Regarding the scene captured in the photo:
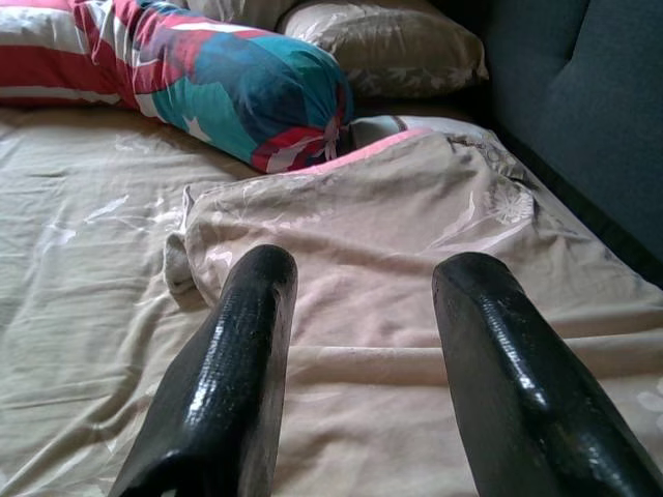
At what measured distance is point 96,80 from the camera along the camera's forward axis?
0.798 meters

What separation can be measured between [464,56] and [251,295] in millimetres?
882

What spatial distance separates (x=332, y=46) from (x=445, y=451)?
715 mm

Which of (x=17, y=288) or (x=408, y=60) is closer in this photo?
(x=17, y=288)

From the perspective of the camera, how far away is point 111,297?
51.3 centimetres

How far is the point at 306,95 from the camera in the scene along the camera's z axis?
600 millimetres

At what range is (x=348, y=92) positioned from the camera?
67.9cm

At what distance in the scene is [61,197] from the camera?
0.653m

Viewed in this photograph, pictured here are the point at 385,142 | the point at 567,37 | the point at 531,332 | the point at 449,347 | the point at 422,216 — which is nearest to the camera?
the point at 531,332

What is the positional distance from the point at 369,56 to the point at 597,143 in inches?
16.60

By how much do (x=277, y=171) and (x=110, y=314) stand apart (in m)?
0.318

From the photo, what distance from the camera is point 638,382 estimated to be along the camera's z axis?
300 millimetres

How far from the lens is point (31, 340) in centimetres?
46.3

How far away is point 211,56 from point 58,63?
1.254 ft

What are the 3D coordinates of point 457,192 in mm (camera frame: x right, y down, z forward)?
(136, -66, 478)

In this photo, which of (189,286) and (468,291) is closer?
(468,291)

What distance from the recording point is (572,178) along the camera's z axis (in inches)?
26.16

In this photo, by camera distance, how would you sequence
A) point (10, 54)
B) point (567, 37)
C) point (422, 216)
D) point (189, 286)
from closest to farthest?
1. point (422, 216)
2. point (189, 286)
3. point (567, 37)
4. point (10, 54)

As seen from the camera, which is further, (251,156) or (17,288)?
(251,156)

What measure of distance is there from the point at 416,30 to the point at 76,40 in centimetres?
64.5

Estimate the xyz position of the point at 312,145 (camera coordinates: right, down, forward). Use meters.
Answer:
(-0.040, -0.160, 0.643)

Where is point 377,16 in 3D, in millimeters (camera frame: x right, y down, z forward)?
(76, -453, 803)

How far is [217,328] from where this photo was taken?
65mm
